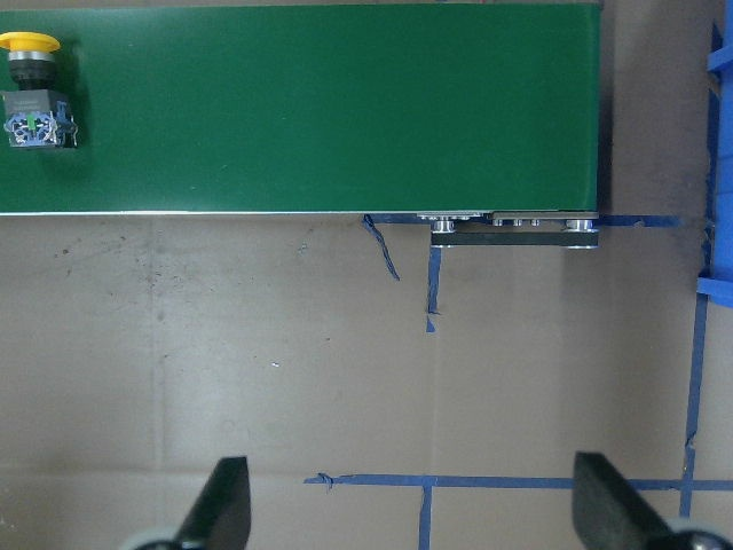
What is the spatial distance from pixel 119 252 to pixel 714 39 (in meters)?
0.55

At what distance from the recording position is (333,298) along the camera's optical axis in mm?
475

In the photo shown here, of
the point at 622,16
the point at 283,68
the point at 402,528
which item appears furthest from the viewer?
the point at 402,528

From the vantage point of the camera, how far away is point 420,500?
490 millimetres

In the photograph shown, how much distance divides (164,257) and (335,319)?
162 millimetres

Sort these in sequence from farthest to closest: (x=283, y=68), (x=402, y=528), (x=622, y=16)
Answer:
(x=402, y=528), (x=622, y=16), (x=283, y=68)

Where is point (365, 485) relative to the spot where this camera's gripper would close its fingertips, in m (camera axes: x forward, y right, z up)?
(0.329, -0.014, -0.135)

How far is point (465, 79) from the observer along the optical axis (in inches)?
15.40

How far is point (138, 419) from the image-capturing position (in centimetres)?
48.8

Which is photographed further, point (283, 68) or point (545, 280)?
point (545, 280)

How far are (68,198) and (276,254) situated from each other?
0.17 m

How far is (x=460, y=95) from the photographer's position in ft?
1.29

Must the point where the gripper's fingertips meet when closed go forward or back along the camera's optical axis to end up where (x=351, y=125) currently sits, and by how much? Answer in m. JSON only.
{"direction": "forward", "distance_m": 0.235}

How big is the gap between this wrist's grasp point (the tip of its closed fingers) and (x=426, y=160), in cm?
27.7

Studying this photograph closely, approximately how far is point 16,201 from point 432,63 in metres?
0.33

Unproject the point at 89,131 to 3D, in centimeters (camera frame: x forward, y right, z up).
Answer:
(39.8, -20.9, 10.8)

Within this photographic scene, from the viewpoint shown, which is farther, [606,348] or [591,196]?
[606,348]

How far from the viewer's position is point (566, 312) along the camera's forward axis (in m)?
0.47

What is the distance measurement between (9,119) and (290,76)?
0.674 feet

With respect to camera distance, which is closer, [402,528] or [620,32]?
[620,32]

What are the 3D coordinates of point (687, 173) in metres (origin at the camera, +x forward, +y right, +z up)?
(0.461, 0.277, 0.088)

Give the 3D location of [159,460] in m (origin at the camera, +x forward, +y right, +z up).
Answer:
(0.491, -0.193, -0.171)

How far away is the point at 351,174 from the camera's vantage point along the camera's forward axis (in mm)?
397

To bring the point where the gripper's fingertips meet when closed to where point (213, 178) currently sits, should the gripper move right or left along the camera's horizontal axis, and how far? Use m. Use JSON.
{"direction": "left", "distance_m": 0.128}

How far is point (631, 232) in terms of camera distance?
18.37 inches

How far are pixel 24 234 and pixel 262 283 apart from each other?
0.716ft

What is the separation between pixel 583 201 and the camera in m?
0.39
